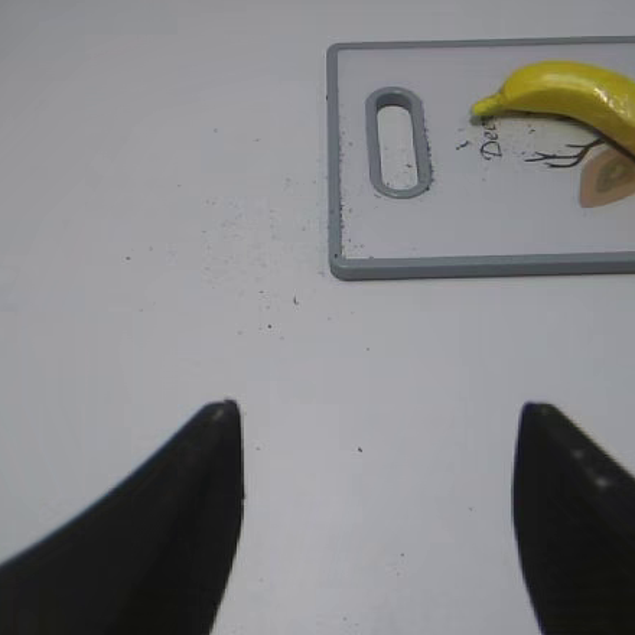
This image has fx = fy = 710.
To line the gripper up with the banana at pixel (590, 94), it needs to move 142 millimetres to the right.
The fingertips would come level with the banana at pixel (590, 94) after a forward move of 373 millimetres.
